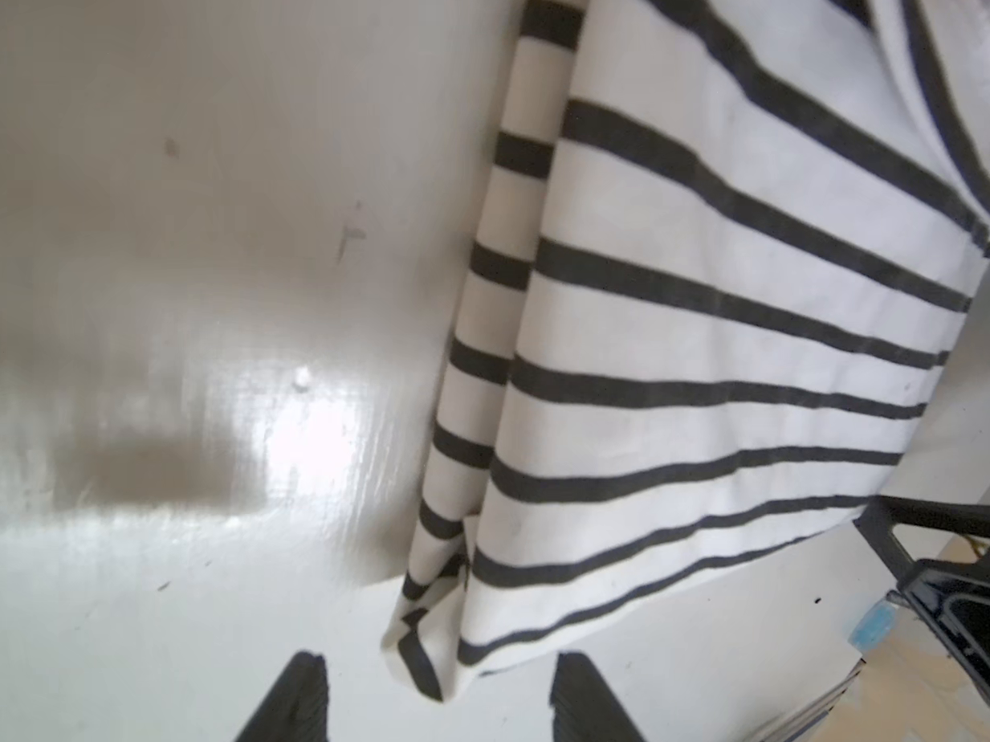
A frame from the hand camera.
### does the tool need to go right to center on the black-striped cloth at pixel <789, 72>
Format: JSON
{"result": true}

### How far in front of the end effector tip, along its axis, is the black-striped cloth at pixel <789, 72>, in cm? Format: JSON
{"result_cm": 4.5}

